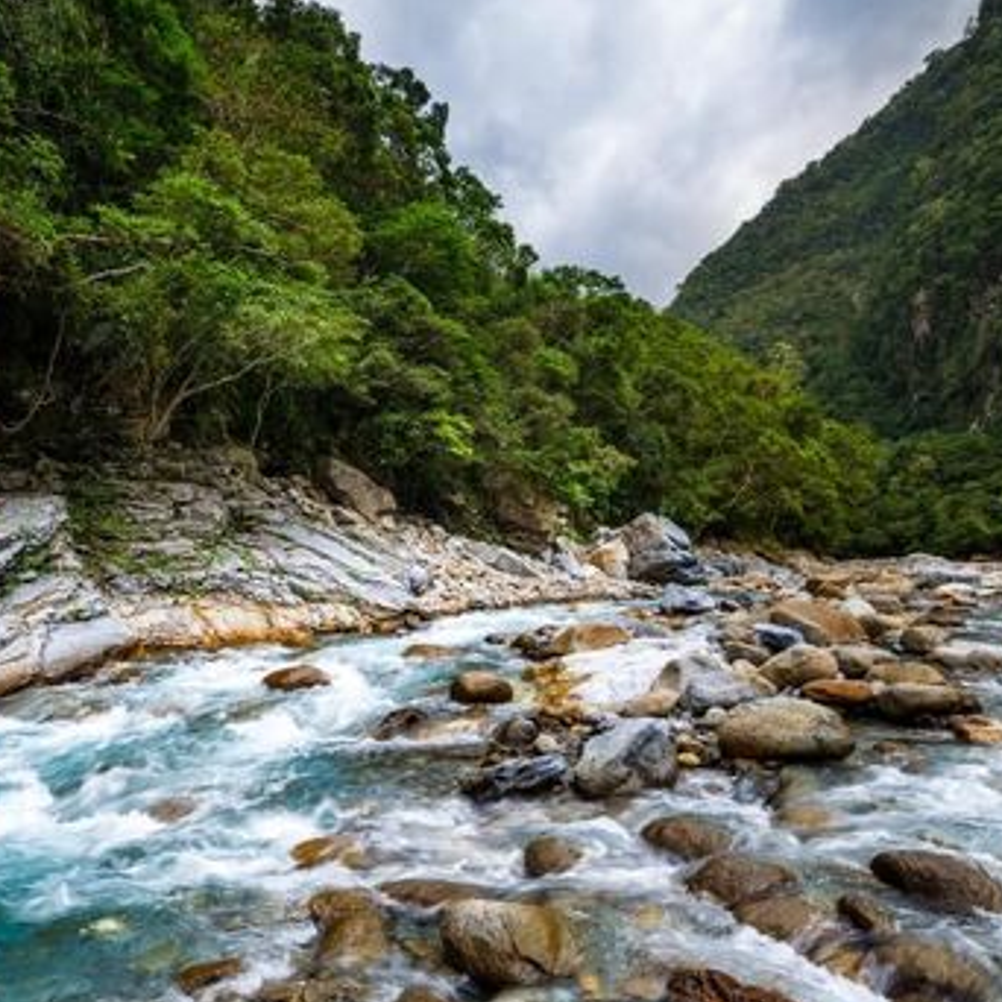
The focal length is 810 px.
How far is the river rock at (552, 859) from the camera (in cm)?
494.9
